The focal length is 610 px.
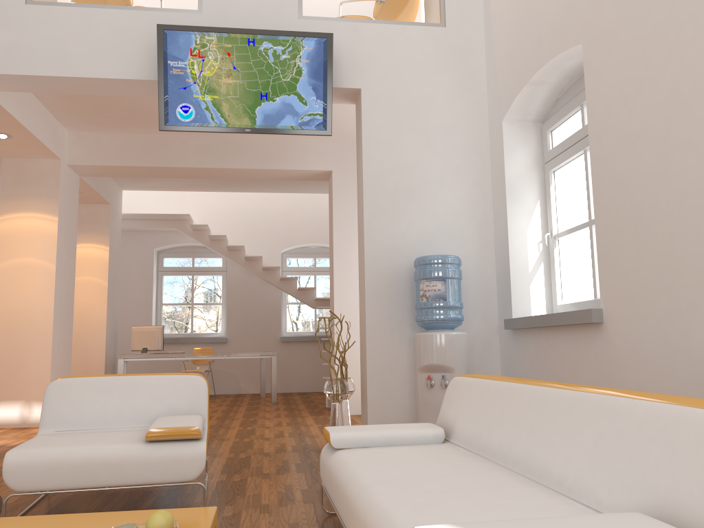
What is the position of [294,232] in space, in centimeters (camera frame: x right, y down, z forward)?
(-108, -59, 1145)

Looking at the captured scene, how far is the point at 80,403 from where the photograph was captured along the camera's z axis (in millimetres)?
3469

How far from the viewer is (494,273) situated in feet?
16.9

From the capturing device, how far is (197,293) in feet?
43.0

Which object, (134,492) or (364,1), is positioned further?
(364,1)

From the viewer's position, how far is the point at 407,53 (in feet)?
17.4

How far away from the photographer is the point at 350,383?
200 inches

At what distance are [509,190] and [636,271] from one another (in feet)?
6.20

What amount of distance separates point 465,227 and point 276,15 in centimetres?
242

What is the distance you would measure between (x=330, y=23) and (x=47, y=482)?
162 inches

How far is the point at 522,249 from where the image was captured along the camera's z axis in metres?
4.88

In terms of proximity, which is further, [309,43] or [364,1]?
[364,1]

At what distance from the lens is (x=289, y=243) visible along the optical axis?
1141 centimetres

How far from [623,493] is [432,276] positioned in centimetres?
315

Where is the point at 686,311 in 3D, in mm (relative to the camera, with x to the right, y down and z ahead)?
(1532, 216, 2793)

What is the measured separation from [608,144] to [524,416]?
1.94 m

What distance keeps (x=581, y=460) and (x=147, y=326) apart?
8.27 m

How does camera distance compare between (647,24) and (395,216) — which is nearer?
(647,24)

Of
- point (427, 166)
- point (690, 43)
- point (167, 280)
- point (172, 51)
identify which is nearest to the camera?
point (690, 43)

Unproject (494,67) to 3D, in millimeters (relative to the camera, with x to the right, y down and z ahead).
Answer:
(1213, -1675, 5185)

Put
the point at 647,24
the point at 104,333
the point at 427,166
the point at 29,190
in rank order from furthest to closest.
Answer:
the point at 104,333 → the point at 29,190 → the point at 427,166 → the point at 647,24

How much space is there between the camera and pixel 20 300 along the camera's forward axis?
6736mm

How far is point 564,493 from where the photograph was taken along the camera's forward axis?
1.76 metres
